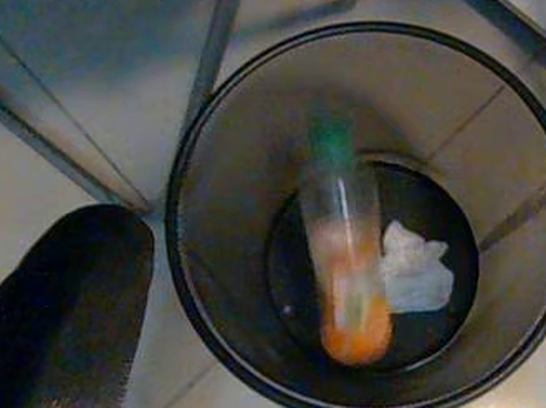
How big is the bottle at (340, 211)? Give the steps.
Physical size ≈ 20.1 cm
Edges: (328, 115), (360, 364)
Size in pixels = √((360 - 328)² + (364 - 115)²) = 251 px
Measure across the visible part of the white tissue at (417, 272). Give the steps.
Physical size ≈ 6.9 cm
Edges: (414, 233), (420, 311)
Size in pixels = √((420 - 414)² + (311 - 233)²) = 78 px
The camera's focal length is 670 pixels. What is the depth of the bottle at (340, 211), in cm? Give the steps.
Depth = focal length × physical size / size in pixels = 670 × 20.1 / 251 = 53.7 cm
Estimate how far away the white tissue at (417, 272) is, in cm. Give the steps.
Depth = focal length × physical size / size in pixels = 670 × 6.9 / 78 = 59.3 cm
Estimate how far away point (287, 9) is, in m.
0.688
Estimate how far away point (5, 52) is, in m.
0.692
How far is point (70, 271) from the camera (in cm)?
7.8
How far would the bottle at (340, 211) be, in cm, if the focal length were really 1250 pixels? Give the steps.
Depth = focal length × physical size / size in pixels = 1250 × 20.1 / 251 = 100.1 cm
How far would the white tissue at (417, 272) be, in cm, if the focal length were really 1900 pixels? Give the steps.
Depth = focal length × physical size / size in pixels = 1900 × 6.9 / 78 = 168.1 cm
